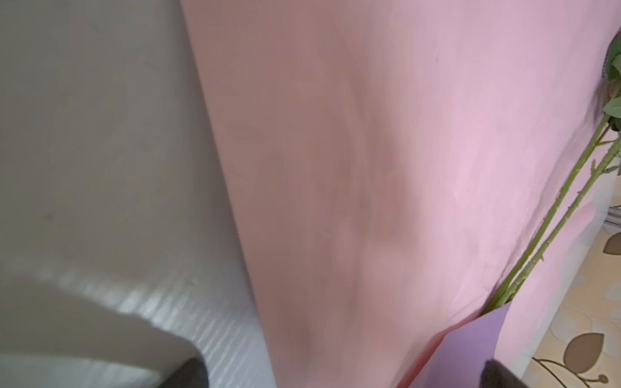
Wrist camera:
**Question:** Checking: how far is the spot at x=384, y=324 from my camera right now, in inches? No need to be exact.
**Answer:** That's 6 inches.

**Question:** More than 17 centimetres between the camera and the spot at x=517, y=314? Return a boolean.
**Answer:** true

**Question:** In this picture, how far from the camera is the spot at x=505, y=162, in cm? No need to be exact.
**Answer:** Somewhere near 17 centimetres.

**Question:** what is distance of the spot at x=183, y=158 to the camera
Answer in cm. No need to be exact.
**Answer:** Around 8 centimetres.

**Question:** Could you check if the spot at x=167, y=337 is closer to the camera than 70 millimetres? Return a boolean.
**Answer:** false

